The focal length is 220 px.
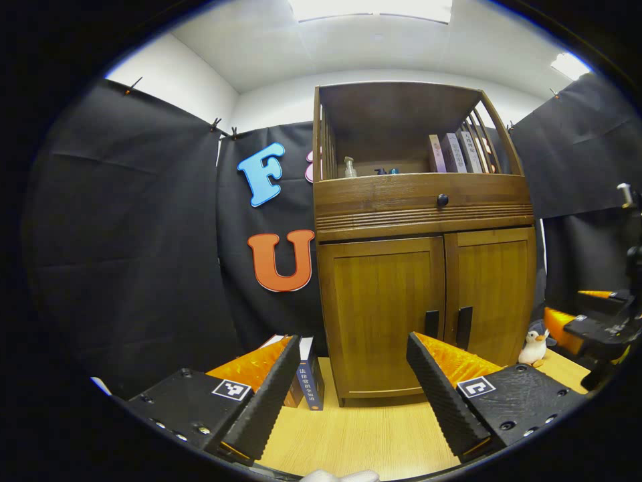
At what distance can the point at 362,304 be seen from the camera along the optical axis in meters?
0.430

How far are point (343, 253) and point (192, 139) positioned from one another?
3.079ft

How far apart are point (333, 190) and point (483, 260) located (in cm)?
37.9

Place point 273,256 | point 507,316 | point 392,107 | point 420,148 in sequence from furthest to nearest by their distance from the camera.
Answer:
point 273,256
point 420,148
point 392,107
point 507,316

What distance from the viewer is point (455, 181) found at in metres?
0.384

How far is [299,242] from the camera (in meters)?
0.930

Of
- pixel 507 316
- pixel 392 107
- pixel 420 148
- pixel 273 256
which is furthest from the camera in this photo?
pixel 273 256

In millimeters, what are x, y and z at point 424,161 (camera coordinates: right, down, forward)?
(415, -384, 757)

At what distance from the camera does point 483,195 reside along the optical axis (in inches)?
14.40

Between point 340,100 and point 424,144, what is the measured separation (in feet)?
1.379

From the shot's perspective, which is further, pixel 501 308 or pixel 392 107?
pixel 392 107

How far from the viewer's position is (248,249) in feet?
3.132

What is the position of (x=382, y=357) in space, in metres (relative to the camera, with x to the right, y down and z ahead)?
(0.132, 0.312, 0.421)

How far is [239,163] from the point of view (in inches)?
38.96

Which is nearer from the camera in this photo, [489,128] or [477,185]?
[477,185]

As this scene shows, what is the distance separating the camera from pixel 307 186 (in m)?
0.944

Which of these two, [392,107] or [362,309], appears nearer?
[362,309]

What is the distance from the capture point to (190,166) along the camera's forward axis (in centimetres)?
78.5

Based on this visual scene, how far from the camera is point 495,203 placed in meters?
0.357

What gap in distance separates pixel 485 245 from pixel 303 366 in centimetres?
54.7

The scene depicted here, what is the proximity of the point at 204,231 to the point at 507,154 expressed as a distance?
116.2cm

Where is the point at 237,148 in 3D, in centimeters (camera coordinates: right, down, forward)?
(-47.5, -55.9, 100.0)

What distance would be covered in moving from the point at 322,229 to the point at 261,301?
0.663 meters
